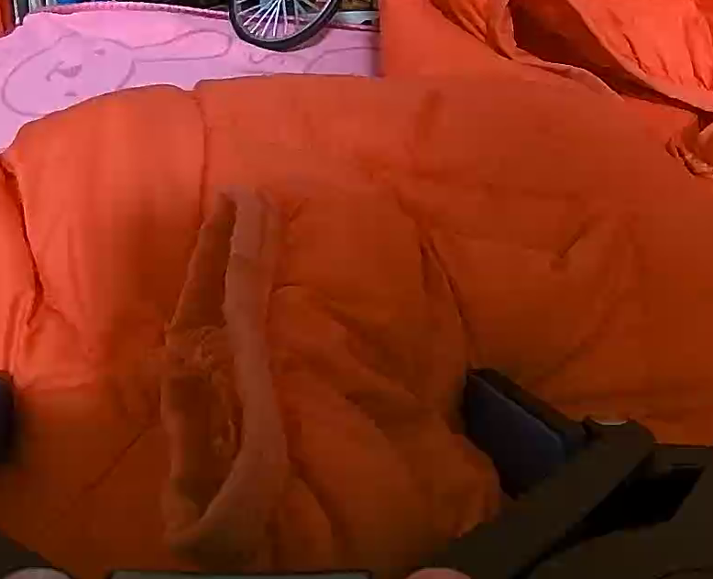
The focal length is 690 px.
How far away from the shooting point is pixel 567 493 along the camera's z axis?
83mm

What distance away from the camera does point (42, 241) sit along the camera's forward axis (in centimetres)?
13.4

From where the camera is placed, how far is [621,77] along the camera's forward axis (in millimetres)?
249

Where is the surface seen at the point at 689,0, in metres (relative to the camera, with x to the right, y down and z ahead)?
(0.162, -0.128, 0.274)

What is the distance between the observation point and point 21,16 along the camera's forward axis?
0.994ft

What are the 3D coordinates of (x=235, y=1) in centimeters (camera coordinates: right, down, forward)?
(-5.5, -13.8, 30.5)

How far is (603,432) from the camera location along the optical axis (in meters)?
0.098

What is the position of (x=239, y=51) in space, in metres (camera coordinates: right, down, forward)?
(-0.051, -0.107, 0.294)

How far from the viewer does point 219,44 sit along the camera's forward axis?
0.973 ft

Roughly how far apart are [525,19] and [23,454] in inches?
8.83

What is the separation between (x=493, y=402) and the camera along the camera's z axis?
12.5cm

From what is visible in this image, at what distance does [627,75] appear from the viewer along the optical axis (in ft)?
0.811

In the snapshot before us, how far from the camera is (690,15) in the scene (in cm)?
26.9
